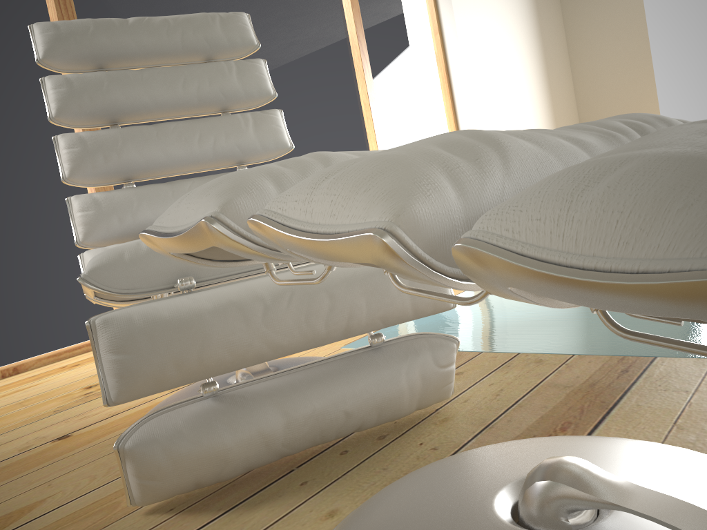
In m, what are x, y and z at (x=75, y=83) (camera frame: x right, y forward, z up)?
(-0.66, 1.45, 0.39)

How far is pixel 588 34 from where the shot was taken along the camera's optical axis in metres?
5.90

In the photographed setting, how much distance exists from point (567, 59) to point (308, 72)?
11.6ft

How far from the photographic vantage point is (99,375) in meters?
0.82

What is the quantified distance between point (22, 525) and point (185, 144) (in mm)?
879

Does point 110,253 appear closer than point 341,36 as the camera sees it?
Yes

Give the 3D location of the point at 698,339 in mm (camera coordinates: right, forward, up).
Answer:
(671, 1190, -181)

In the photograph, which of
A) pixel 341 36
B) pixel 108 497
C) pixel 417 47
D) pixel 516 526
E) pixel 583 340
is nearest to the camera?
pixel 516 526

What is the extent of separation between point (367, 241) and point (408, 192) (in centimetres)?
4

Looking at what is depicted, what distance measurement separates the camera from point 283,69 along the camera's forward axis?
132 inches

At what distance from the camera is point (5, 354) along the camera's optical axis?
86.9 inches

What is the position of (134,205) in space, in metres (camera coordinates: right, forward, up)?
(-0.50, 1.39, 0.09)

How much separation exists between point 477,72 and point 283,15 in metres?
1.84

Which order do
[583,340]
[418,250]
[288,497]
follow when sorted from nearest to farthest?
[418,250]
[288,497]
[583,340]

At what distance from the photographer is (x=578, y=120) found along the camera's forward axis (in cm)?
609

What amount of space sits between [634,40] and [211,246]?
6.17 meters

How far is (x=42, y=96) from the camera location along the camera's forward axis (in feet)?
7.83

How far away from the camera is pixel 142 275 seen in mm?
903

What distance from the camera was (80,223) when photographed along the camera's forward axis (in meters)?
1.36

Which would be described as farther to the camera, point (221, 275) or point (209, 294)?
point (221, 275)

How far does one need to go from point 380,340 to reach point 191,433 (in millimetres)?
328

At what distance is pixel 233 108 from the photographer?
5.38ft

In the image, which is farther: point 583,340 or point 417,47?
point 417,47
